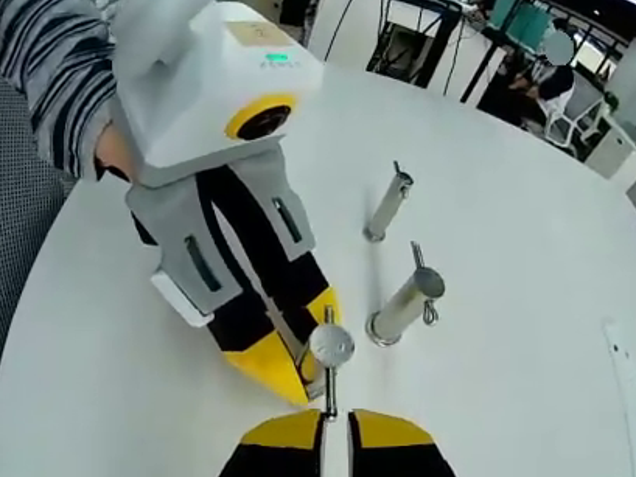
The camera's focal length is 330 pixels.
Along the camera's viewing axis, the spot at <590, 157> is 245 cm out.
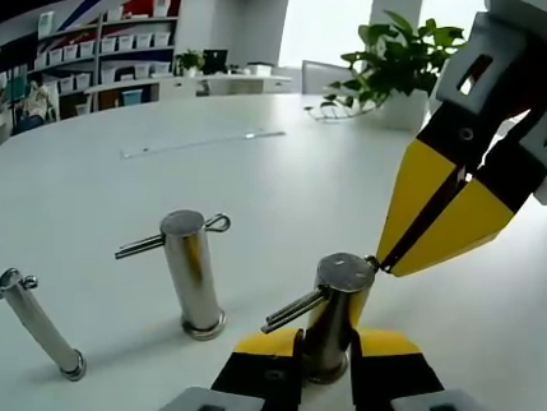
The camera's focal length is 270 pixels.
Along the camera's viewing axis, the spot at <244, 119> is 59 cm out.
